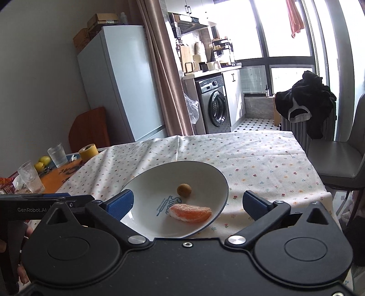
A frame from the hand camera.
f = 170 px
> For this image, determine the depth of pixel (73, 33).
Estimated at 100.9 centimeters.
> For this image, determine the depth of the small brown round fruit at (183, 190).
Estimated at 31.3 centimeters.
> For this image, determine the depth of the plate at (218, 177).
Estimated at 30.2 centimeters.
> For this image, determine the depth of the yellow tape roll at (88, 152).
Estimated at 60.0 centimeters.
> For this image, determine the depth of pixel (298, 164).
Estimated at 31.9 centimeters.
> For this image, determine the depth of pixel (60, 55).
Estimated at 98.5 centimeters.
